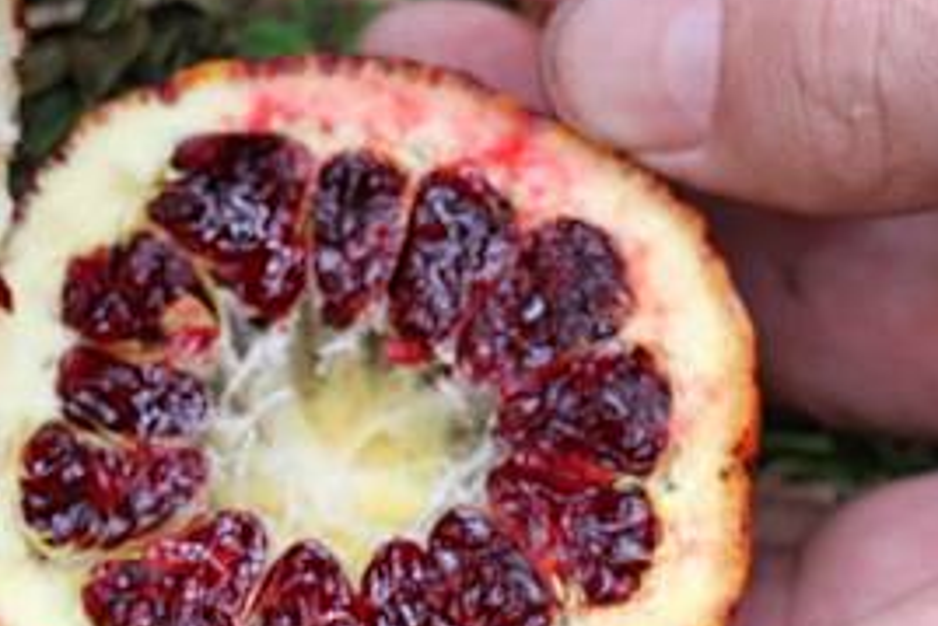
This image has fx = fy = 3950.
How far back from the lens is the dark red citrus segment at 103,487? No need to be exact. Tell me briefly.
Depth: 35 cm.
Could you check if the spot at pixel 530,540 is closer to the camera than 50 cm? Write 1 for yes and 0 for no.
1
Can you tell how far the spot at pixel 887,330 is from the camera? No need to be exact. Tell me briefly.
It's 38 cm away.
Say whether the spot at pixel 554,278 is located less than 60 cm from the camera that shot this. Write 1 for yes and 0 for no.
1
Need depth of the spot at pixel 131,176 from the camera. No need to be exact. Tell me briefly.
About 36 cm from the camera.
